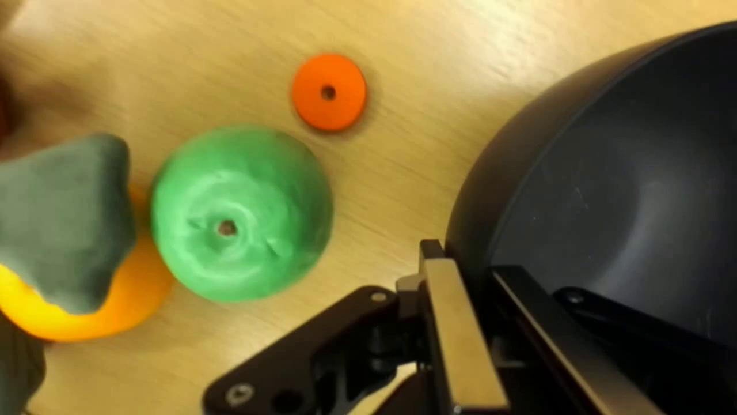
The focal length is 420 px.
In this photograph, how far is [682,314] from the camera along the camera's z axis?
19.4 centimetres

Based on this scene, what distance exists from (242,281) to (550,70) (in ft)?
0.599

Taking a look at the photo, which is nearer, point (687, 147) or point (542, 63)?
point (687, 147)

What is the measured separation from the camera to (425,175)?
228 mm

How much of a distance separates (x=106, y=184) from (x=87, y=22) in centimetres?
11.2

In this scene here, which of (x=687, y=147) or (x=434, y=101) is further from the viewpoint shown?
(x=434, y=101)

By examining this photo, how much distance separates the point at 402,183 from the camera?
228 mm

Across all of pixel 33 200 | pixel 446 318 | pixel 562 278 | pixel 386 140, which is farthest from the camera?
pixel 386 140

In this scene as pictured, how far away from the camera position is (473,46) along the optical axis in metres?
0.215

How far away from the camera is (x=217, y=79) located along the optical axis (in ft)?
0.705

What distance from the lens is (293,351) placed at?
0.092 metres

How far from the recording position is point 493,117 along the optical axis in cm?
22.3

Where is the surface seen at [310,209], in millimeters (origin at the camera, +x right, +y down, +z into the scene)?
(-24, 0, 168)

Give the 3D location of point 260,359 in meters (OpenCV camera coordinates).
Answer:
(-0.023, 0.032, 0.089)

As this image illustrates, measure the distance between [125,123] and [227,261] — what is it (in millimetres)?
111

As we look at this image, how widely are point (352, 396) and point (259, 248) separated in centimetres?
7.4

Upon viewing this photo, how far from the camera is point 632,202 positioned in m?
0.195

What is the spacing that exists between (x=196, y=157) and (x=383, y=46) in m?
0.110

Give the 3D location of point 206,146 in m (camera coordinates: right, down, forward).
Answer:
(-0.063, -0.025, 0.164)

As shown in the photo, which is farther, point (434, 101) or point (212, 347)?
point (212, 347)

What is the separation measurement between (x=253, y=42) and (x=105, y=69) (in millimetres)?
76

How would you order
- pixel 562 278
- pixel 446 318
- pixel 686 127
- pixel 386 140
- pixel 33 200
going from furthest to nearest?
pixel 386 140 → pixel 562 278 → pixel 686 127 → pixel 33 200 → pixel 446 318

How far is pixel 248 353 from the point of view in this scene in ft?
0.801
